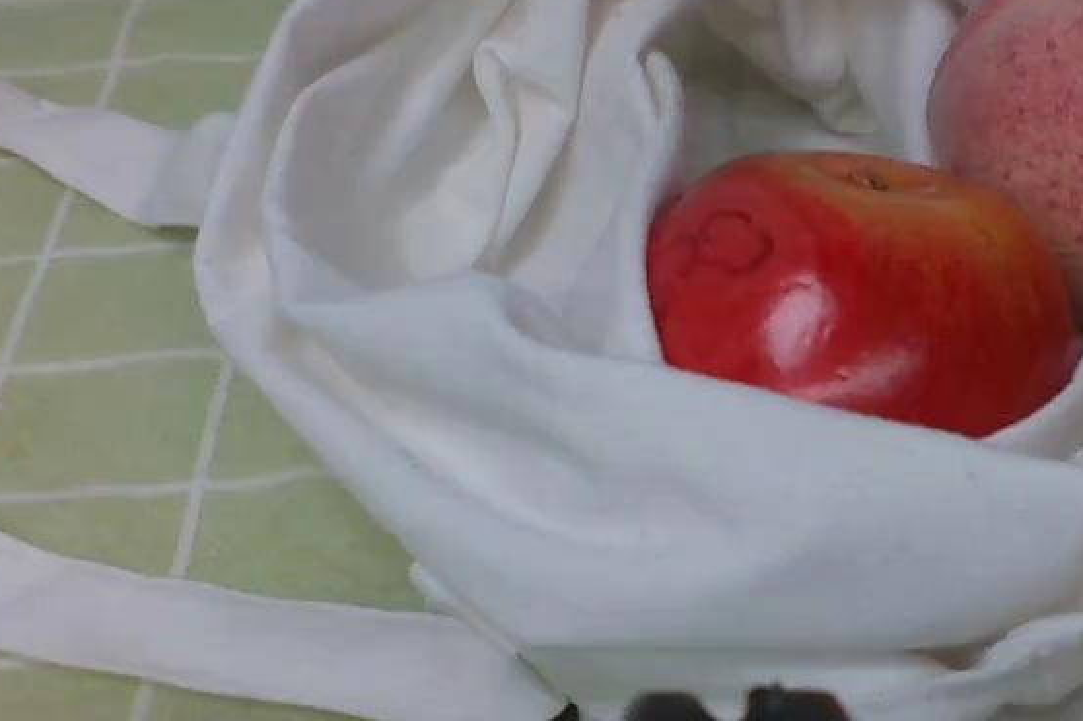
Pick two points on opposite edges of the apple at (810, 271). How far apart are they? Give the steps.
Physical span ≈ 6.9 cm
Endpoints: (650, 234), (1080, 333)
Span in the image = √((1080 - 650)² + (333 - 234)²) = 441 px
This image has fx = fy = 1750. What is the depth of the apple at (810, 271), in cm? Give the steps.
Distance = focal length · physical span / span in the image = 1750 · 6.9 / 441 = 27.4 cm
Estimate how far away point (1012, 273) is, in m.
0.266
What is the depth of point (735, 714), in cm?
24.2
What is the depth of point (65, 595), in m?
0.311
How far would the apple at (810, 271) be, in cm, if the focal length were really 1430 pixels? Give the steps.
Distance = focal length · physical span / span in the image = 1430 · 6.9 / 441 = 22.4 cm
